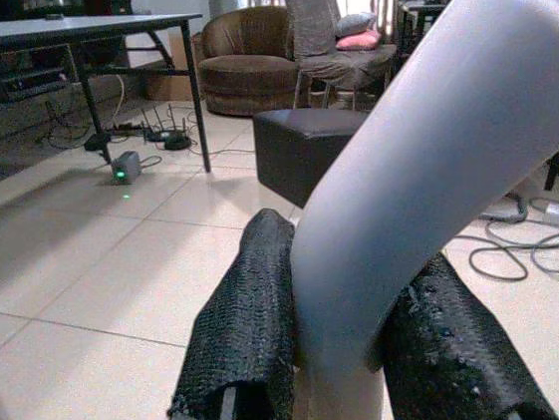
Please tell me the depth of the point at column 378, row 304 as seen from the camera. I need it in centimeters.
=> 6.6 centimetres.
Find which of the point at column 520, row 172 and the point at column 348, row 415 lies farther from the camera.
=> The point at column 348, row 415.
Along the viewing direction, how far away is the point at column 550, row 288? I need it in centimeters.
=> 99.5 centimetres.
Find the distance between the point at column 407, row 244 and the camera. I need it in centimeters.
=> 6.1 centimetres.
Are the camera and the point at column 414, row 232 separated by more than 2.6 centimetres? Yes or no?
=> Yes.
